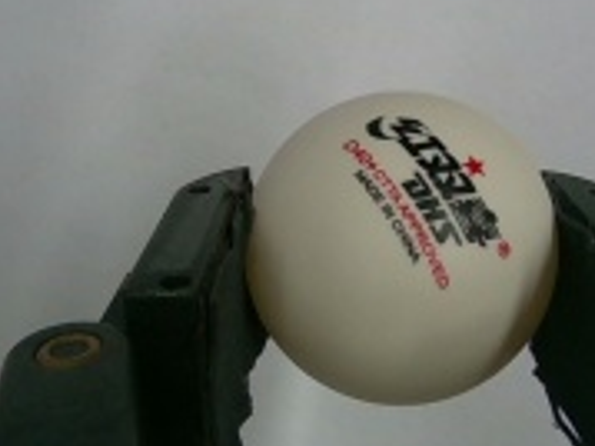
**Question:** I'm checking: the white ping-pong ball at 403,251 further than 3 cm from the camera?
**Answer:** yes

**Question:** I'm checking: pixel 211,164 further than 33 cm from the camera?
**Answer:** no

**Question:** I'm checking: pixel 294,304 further than 3.5 cm from the camera?
**Answer:** yes

**Question:** I'm checking: pixel 91,81 further than 20 cm from the camera?
**Answer:** no

**Question:** I'm checking: pixel 570,58 further than 8 cm from the camera?
**Answer:** yes

**Question:** I'm checking: pixel 48,218 further than 30 cm from the camera?
**Answer:** no

